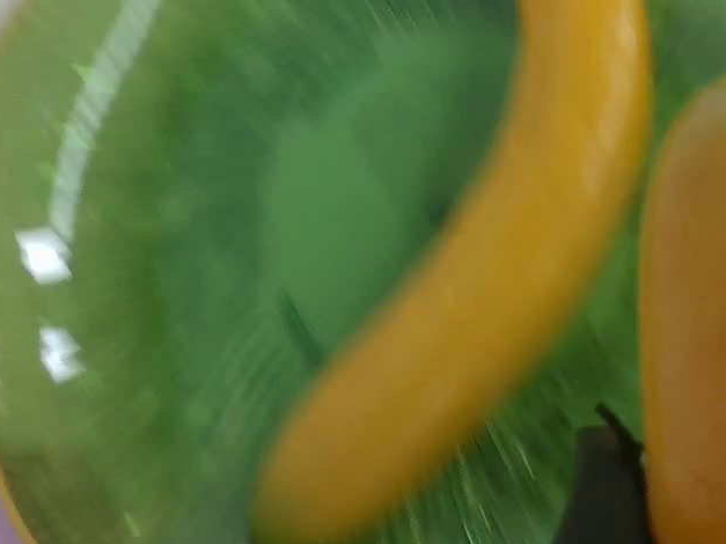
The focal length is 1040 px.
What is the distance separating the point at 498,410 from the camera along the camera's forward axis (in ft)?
0.84

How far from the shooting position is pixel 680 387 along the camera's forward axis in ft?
0.30

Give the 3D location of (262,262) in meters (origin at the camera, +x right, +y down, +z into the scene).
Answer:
(-0.028, -0.003, 0.301)

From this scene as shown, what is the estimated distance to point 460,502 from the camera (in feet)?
0.84

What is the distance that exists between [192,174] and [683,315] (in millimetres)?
237

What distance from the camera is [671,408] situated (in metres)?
0.09

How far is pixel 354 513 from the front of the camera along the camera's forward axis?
24.6 centimetres

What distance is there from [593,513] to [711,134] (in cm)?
3.7

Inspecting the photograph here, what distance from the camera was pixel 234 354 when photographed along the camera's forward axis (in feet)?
0.95

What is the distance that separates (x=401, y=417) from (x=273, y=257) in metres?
0.08

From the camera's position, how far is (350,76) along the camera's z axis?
0.31 m

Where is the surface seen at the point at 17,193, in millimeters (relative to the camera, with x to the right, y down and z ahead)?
(-86, -20, 279)

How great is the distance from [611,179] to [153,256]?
0.436ft

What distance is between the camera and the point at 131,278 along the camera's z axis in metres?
0.30

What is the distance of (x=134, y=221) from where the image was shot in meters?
0.30

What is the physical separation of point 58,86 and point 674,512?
23.8 centimetres

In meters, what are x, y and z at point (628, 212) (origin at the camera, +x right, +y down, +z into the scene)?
(0.064, -0.014, 0.247)

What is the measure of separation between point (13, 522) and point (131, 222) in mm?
87
